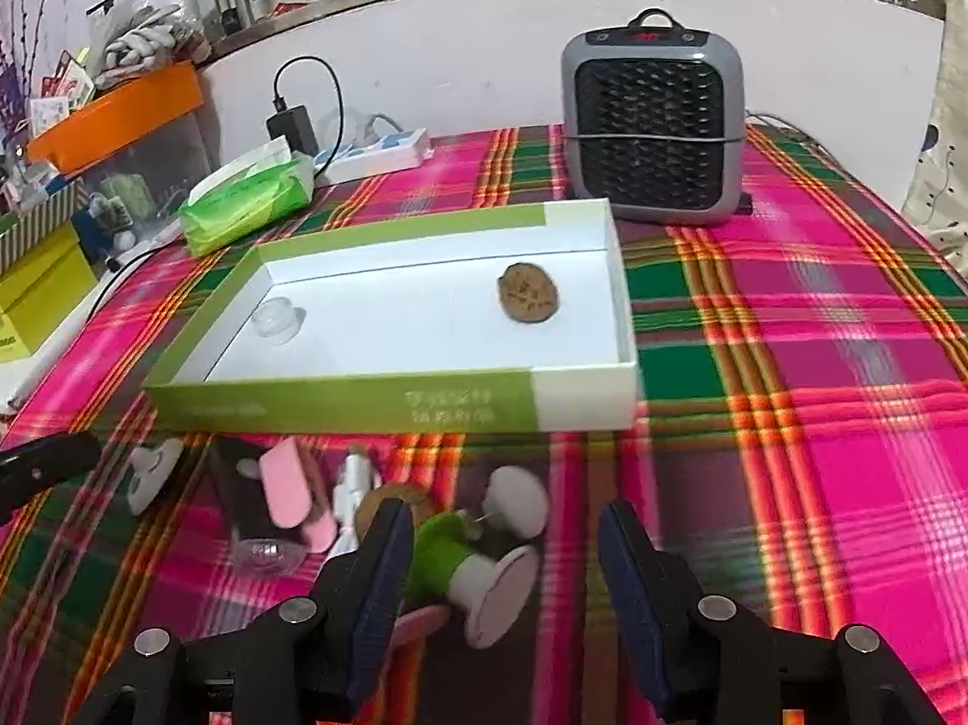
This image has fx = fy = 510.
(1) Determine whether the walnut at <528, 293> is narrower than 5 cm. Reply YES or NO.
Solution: YES
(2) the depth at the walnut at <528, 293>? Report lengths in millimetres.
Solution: The camera is 244 mm from the walnut at <528, 293>.
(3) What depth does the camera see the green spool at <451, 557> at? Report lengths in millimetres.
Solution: That's 145 mm.
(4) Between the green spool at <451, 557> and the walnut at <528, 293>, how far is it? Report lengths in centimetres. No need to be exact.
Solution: About 14 cm apart.
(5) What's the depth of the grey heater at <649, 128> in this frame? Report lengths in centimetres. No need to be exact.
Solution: The camera is 27 cm from the grey heater at <649, 128>.
